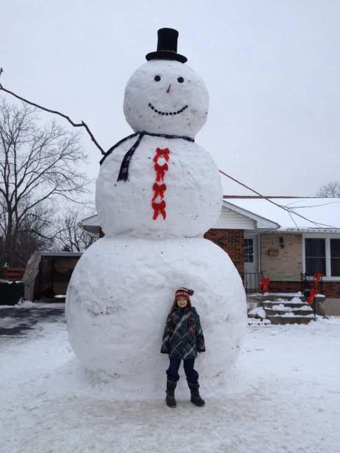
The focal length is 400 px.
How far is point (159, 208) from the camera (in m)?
4.500
